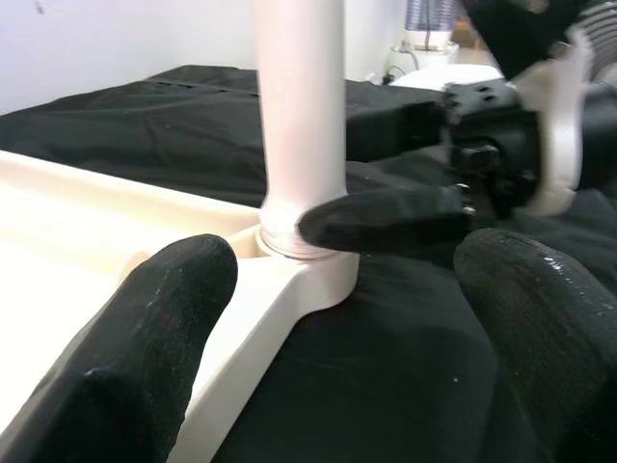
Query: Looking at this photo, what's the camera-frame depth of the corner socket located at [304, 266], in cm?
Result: 19.9 cm.
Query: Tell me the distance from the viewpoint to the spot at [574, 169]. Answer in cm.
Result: 15.6 cm.
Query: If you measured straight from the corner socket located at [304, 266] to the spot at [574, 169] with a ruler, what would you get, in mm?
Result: 126 mm.
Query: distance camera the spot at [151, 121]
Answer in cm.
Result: 45.4 cm.
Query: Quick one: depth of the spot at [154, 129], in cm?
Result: 43.7 cm.
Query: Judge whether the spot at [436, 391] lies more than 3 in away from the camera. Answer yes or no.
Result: Yes.
